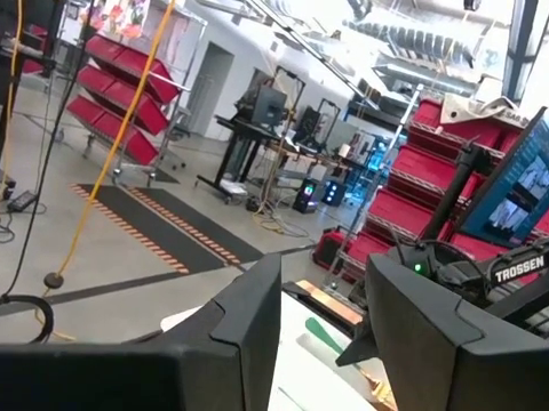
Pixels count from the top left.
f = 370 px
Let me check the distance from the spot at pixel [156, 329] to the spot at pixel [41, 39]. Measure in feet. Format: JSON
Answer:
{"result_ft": 5.9}
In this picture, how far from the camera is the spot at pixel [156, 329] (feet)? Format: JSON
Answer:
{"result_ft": 6.2}
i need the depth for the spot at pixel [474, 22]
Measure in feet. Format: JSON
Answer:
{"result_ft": 12.6}
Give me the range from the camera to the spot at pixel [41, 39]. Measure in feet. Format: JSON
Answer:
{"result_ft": 7.2}
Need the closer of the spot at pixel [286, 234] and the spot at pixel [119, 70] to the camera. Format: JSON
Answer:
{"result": "spot at pixel [119, 70]"}
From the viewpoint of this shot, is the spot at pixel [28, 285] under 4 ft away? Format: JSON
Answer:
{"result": false}
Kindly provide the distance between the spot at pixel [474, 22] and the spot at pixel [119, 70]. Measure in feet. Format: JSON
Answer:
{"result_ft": 12.1}
